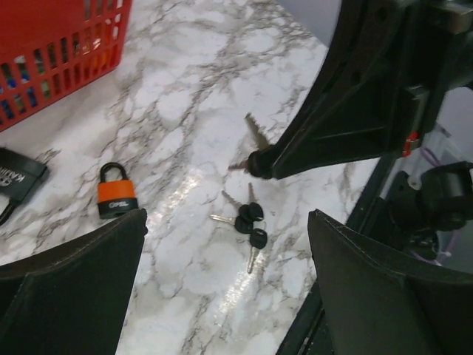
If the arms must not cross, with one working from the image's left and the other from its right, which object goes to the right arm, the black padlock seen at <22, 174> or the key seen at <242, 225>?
the key
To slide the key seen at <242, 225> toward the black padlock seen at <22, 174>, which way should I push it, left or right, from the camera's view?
left
